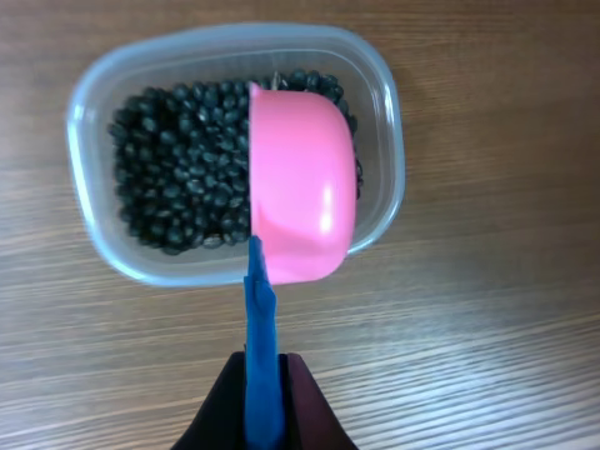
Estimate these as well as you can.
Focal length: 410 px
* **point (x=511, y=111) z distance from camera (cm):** 31
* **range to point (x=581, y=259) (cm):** 34
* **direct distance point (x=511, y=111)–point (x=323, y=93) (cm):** 16
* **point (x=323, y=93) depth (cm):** 23
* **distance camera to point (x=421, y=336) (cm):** 31
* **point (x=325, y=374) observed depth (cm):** 30
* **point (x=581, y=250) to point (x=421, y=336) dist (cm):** 15
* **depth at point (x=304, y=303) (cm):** 29
